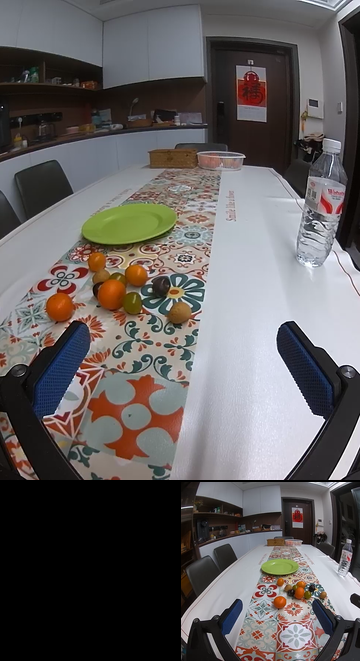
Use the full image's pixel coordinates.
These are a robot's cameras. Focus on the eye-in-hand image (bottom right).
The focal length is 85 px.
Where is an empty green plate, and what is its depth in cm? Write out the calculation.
Position in the image: (280, 566)
Opposite edges: (260, 566), (298, 566)
Span in pixels = 298 - 260 = 38 px
True span ≈ 21.9 cm
Depth = focal length * true span / span in pixels = 85 * 21.9 / 38 = 49.0 cm
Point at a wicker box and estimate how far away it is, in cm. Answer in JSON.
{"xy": [275, 542], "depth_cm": 115.5}
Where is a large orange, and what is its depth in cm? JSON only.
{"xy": [280, 601], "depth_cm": 24.1}
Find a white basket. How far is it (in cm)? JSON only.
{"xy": [293, 542], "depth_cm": 108.2}
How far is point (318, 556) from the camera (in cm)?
70.9
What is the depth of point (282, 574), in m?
0.403
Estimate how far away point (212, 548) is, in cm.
82.9
